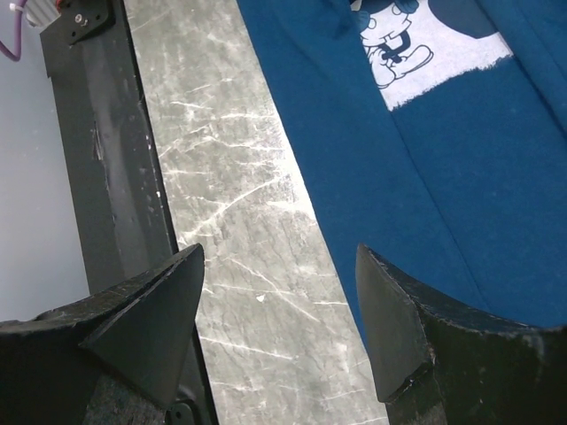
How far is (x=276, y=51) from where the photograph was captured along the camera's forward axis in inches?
12.26

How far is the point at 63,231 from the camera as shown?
393 millimetres

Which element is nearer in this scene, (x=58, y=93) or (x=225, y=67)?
(x=225, y=67)

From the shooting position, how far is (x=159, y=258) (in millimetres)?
344

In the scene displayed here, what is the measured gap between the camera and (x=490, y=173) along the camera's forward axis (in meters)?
0.24

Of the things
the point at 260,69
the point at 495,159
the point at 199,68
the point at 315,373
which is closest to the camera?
the point at 495,159

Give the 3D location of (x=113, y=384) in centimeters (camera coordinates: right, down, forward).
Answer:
(-3.8, 3.8, 7.5)

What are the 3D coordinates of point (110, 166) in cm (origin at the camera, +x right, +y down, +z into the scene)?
(-19.5, -4.7, 37.5)

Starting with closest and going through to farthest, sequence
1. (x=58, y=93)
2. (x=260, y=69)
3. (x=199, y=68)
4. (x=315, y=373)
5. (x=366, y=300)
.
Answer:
1. (x=366, y=300)
2. (x=315, y=373)
3. (x=260, y=69)
4. (x=199, y=68)
5. (x=58, y=93)

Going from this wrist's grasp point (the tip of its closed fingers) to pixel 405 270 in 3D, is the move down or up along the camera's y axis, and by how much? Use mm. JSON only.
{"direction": "down", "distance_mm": 26}

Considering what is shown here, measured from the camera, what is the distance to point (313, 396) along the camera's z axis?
0.28 meters

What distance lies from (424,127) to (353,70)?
2.94 inches

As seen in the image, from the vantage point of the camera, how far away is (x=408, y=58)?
27.0 cm

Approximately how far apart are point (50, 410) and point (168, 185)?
0.31m

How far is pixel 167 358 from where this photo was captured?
10.6cm

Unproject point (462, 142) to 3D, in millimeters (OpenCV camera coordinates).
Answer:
(125, -50, 252)

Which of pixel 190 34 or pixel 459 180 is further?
pixel 190 34

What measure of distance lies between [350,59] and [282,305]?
212mm

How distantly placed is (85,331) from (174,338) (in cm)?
5.1

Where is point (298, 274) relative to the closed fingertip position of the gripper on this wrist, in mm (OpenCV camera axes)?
(12, 35, 143)

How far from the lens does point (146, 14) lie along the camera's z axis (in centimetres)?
37.9

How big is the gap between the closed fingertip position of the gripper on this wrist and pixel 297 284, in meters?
0.15

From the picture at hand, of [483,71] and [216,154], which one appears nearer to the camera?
[483,71]

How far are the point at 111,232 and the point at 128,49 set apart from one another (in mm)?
203

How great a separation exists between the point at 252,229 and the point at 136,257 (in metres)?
0.13

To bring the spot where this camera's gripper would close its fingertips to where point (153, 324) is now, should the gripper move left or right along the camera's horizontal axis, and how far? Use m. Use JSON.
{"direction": "left", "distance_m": 0.032}

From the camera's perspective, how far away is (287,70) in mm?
306
